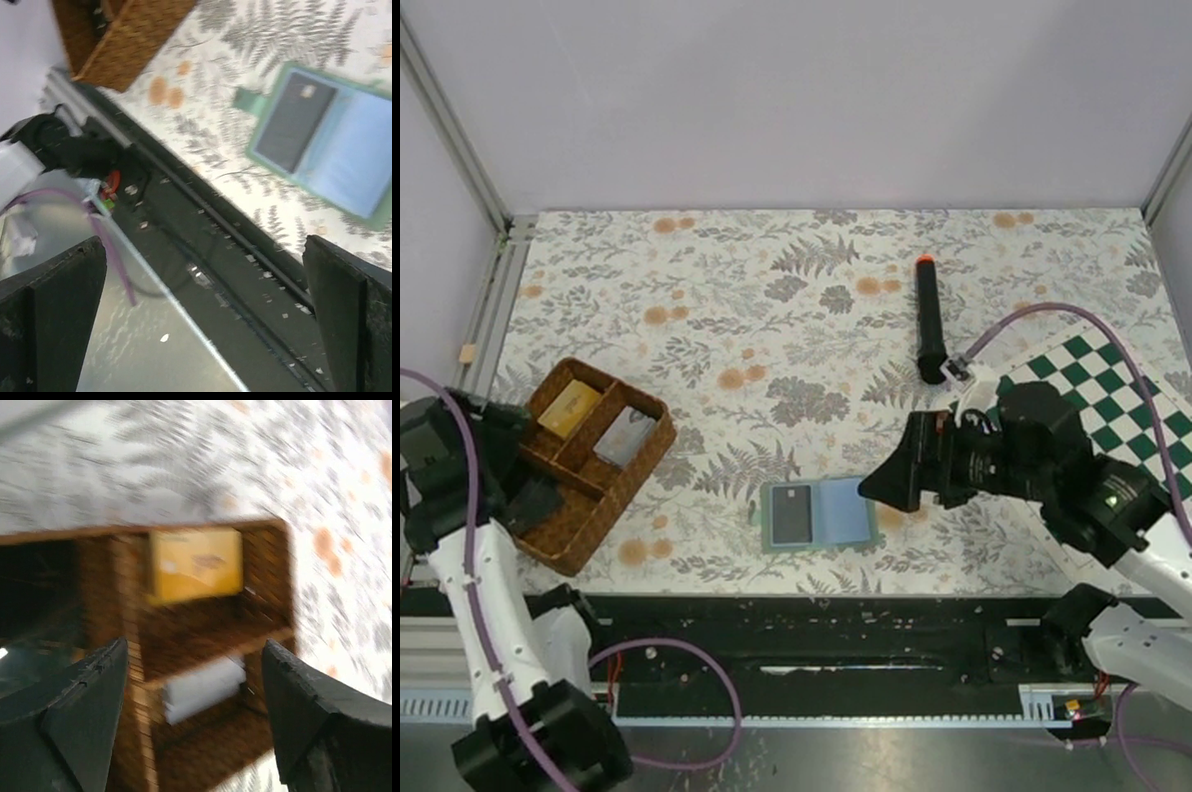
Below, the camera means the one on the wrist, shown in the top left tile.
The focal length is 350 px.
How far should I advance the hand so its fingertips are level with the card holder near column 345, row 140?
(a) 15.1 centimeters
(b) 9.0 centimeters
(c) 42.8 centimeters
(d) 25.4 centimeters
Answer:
a
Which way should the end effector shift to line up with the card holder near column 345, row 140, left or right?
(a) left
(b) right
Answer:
b
